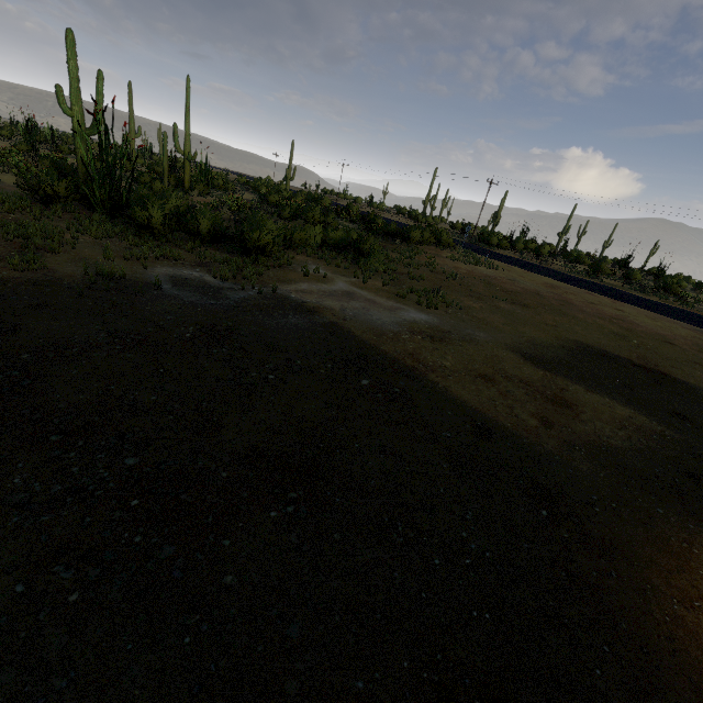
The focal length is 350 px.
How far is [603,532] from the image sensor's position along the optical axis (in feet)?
16.5

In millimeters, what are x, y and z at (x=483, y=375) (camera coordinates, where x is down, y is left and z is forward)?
(638, -3577, 9500)

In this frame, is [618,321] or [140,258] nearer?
[140,258]

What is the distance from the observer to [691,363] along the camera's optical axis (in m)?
14.6

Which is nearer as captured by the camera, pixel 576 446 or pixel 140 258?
pixel 576 446

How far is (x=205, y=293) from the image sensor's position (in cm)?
1102

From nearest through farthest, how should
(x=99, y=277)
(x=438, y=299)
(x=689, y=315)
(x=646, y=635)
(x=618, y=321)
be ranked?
(x=646, y=635)
(x=99, y=277)
(x=438, y=299)
(x=618, y=321)
(x=689, y=315)

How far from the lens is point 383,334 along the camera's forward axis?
10.8 meters

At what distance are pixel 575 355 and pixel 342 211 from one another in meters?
35.1

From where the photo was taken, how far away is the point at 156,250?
13.1 m

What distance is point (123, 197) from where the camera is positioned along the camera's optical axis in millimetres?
17672

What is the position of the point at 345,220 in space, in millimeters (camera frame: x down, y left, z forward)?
(-14879, 685, 39844)

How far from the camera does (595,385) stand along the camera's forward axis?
10.3m

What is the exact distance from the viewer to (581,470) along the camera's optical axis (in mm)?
6293

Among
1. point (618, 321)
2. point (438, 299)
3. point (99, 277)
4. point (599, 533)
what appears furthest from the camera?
point (618, 321)

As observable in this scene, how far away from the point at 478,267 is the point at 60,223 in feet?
84.2

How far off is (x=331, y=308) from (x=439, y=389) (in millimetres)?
5449

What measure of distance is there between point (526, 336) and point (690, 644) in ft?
35.9

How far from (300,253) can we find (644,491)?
57.4 ft

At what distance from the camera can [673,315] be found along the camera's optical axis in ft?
79.1

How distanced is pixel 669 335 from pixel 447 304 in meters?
13.1

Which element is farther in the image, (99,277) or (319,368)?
(99,277)

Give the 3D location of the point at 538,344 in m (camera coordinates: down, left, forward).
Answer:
(-0.26, -6.84, 12.84)
